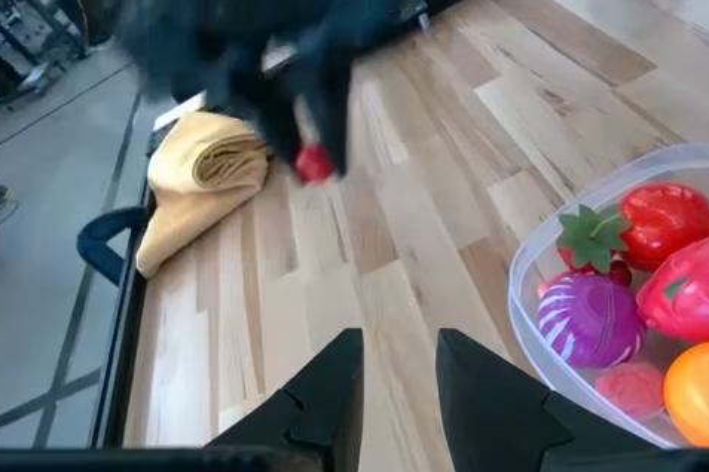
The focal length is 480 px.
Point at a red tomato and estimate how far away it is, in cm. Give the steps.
Position in the image: (669, 212)
Edges: (625, 241), (701, 194)
Span in pixels = √((701 - 625)² + (241 - 194)²) = 89 px
Actual span ≈ 4.8 cm
Distance from the camera = focal length × actual span / span in pixels = 480 × 4.8 / 89 = 25.9 cm
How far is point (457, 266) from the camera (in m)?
0.358
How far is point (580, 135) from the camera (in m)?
0.385
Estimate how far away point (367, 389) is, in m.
0.327
